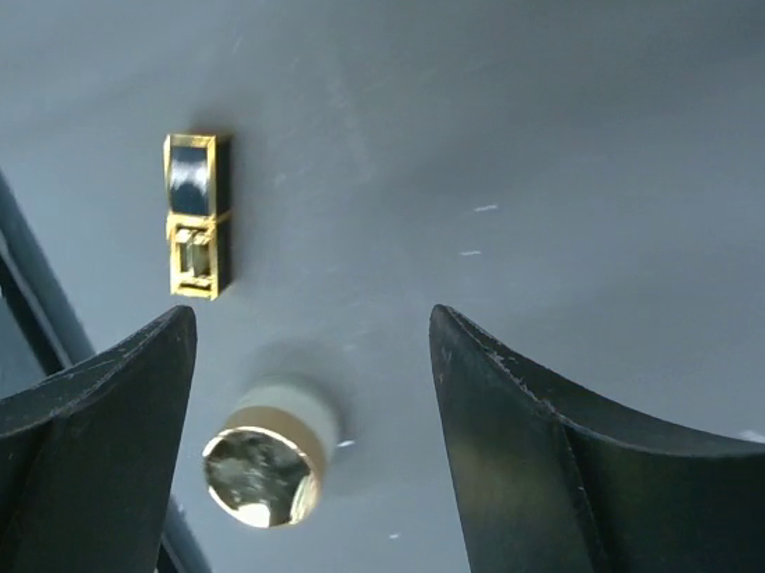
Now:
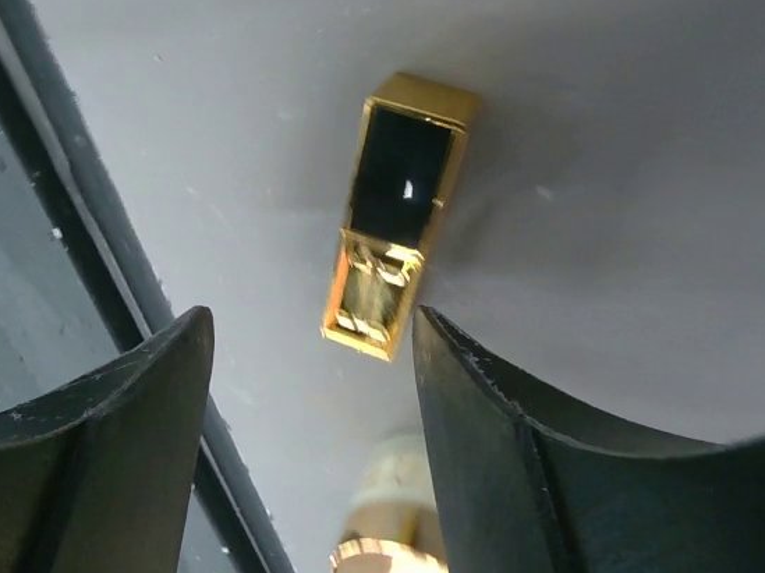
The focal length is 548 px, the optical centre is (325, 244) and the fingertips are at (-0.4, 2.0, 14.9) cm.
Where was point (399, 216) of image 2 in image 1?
[194, 202]
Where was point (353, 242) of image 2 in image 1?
[176, 226]
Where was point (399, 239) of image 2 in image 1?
[198, 215]
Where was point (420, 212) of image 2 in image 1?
[203, 196]
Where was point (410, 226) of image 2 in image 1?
[201, 206]
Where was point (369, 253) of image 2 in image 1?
[185, 228]
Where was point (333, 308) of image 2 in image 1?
[178, 273]
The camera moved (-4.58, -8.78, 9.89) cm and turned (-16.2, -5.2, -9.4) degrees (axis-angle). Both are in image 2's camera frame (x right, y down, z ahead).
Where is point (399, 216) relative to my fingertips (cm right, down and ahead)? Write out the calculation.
In image 1: (194, 202)
Lens distortion: small
With the camera's turn undone = (194, 202) rotated by (16.2, 5.2, 9.4) degrees = (261, 23)
Parallax in y = 23 - 216 = -193 px
Pixels from centre = 23 - 244 = -221 px
Depth = (focal length × move down - pixels from centre × move ahead) / parallax = (548 × (-8.78) - (-221) × 9.89) / (-193) = (-4811.44 - (-2185.69)) / (-193) = -2625.75 / (-193) = 13.6 cm
Right of the camera = (x - centre x) × depth / focal length = (399 - 325) × 13.6 / 548 = 1.8 cm
Down from the camera = (y - centre y) × depth / focal length = (216 - 244) × 13.6 / 548 = -0.7 cm
From the fingertips = (right, down, depth) - fingertips = (1.8, -0.7, 13.6) - (-0.4, 2.0, 14.9) = (2.2, -2.7, -1.3) cm
Between the fingers? no
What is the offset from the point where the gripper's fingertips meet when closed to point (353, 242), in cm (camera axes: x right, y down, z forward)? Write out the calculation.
In image 1: (176, 226)
Lens distortion: small
With the camera's turn undone = (176, 226) rotated by (16.2, 5.2, 9.4) degrees = (240, 46)
Parallax in y = 46 - 242 = -196 px
Pixels from centre = 46 - 244 = -198 px
Depth = (focal length × move down - pixels from centre × move ahead) / parallax = (548 × (-8.78) - (-198) × 9.89) / (-196) = (-4811.44 - (-1958.22)) / (-196) = -2853.22 / (-196) = 14.6 cm
Right of the camera = (x - centre x) × depth / focal length = (353 - 325) × 14.6 / 548 = 0.7 cm
Down from the camera = (y - centre y) × depth / focal length = (242 - 244) × 14.6 / 548 = -0.1 cm
From the fingertips = (right, down, depth) - fingertips = (0.7, -0.1, 14.6) - (-0.4, 2.0, 14.9) = (1.1, -2.1, -0.3) cm
Between the fingers? maybe
